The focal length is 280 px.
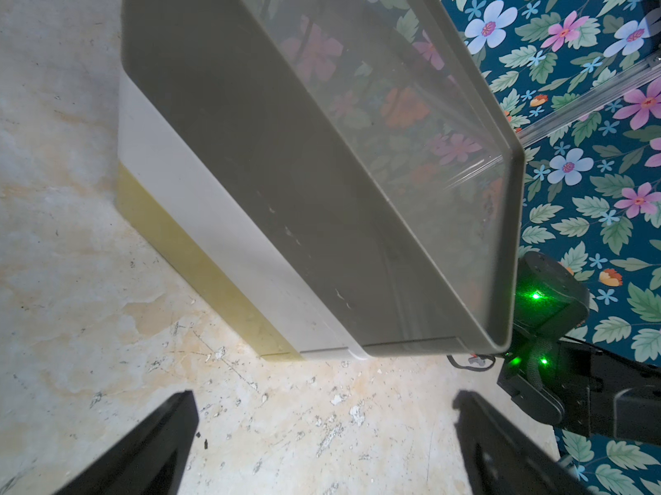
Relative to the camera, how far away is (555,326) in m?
0.25

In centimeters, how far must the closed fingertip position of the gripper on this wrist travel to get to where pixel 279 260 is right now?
7.4

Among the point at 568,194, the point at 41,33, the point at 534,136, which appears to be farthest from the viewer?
the point at 534,136

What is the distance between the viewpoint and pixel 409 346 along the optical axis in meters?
0.13

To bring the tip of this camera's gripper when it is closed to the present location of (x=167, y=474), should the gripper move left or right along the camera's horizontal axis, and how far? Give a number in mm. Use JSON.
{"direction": "left", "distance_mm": 48}

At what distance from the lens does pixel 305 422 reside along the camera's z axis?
0.904ft

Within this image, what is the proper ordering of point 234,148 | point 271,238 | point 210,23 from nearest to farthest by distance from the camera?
point 210,23 < point 234,148 < point 271,238

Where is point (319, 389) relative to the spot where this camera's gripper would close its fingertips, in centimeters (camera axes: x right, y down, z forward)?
(-1.2, 9.2, 20.1)

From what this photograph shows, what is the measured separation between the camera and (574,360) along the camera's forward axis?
0.25 m

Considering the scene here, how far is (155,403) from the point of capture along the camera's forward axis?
21.1cm

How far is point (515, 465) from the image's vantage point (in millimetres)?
68

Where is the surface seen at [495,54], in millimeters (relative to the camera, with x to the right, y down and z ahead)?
(349, -381, 584)

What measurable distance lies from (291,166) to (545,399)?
0.30 meters

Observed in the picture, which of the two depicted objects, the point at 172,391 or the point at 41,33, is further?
the point at 41,33

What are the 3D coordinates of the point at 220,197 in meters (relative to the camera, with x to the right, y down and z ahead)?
(-0.056, -0.024, 0.142)

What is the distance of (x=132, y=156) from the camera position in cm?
16.4

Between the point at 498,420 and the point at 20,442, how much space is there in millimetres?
262

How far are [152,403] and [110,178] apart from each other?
0.18m

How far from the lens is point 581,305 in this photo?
23.6 cm

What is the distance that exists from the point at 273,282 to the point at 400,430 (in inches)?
11.59

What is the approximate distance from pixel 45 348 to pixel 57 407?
0.04m

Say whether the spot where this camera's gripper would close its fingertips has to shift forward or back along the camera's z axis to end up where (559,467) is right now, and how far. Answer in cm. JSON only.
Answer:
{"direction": "back", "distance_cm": 3.4}

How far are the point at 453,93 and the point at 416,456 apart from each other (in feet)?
1.26

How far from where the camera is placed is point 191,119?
0.392ft

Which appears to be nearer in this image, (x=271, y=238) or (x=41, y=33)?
(x=271, y=238)

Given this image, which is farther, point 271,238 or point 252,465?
point 252,465

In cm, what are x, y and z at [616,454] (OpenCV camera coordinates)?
(59.3, 40.2, 56.9)
